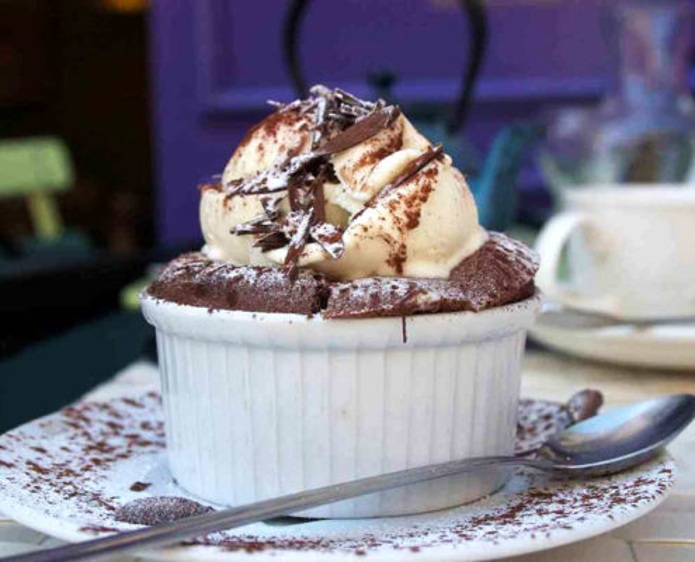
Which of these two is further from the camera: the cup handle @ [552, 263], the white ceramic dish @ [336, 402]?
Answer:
cup handle
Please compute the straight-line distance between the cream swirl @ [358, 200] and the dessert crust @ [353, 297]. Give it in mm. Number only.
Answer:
35
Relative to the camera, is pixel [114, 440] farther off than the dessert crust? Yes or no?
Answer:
yes
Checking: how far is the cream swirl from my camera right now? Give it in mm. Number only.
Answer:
356
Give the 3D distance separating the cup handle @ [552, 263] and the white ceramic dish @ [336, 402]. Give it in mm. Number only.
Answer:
146
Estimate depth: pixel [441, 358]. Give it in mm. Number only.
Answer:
339
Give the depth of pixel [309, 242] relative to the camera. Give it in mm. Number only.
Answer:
341
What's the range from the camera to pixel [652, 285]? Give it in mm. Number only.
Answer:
475
